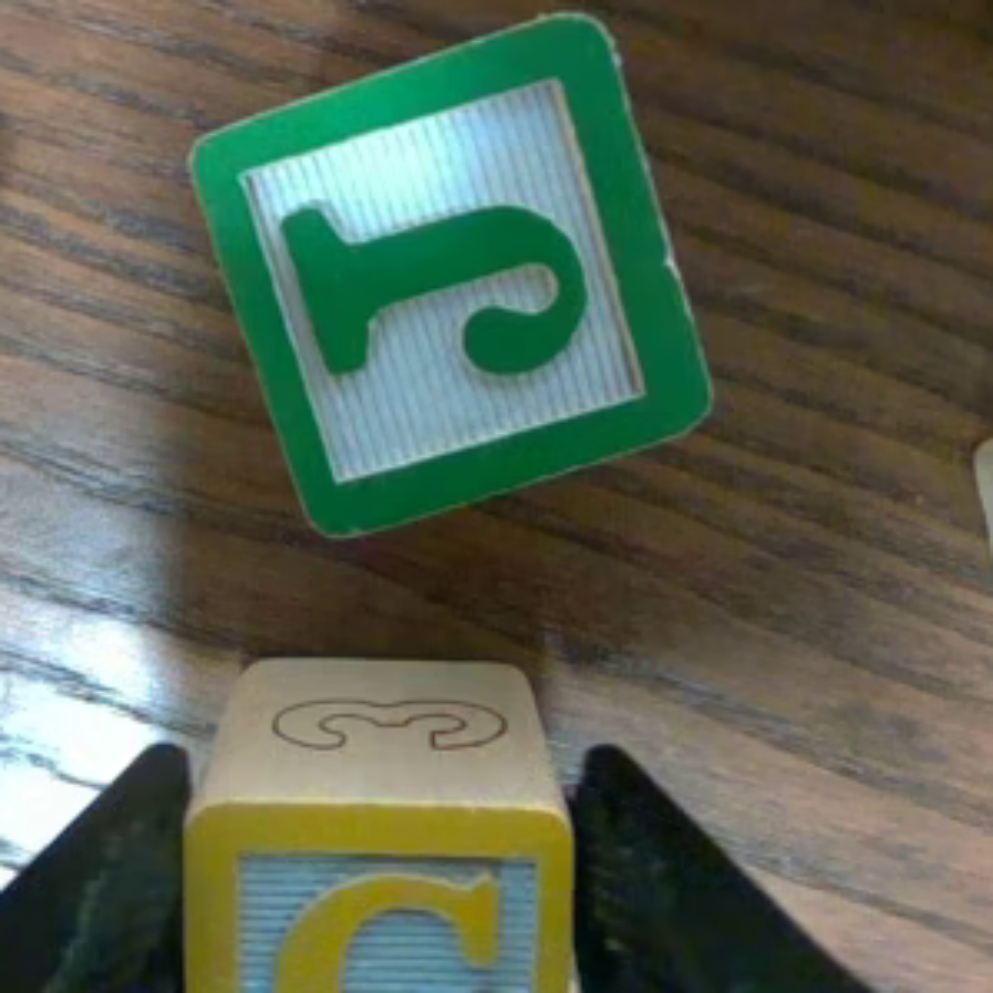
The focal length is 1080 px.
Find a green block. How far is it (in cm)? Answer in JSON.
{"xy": [426, 204], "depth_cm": 7.2}
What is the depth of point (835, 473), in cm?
10.5
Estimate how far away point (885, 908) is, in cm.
11.1
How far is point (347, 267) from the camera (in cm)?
7.3
